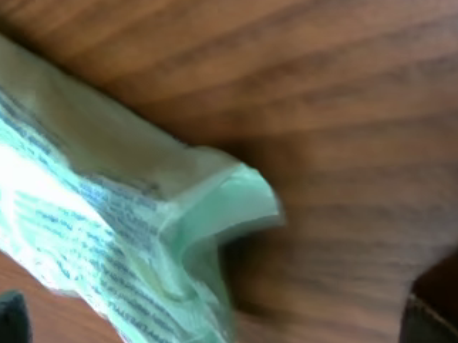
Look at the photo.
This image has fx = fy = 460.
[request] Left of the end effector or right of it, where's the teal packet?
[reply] left
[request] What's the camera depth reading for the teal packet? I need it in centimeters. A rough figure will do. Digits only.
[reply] 10
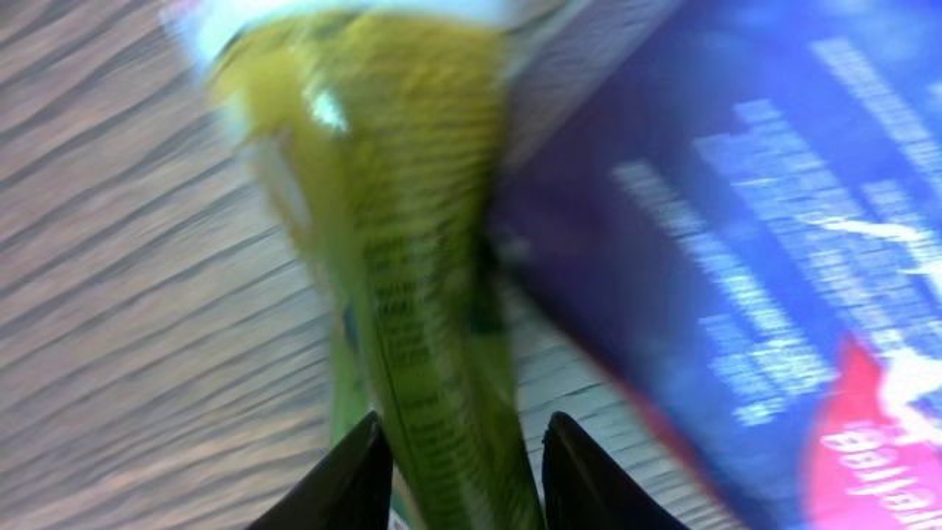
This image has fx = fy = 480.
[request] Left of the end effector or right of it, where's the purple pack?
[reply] right
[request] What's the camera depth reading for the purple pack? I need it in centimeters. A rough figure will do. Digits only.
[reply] 12
